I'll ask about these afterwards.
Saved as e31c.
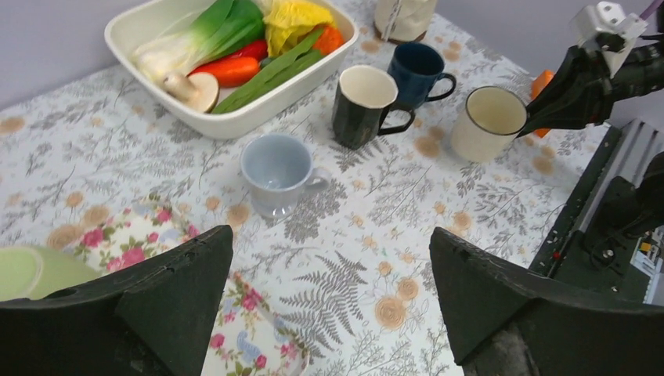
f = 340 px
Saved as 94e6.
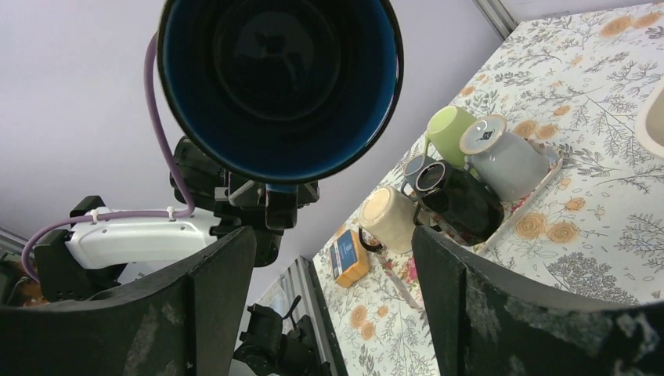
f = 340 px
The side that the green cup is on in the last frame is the right.
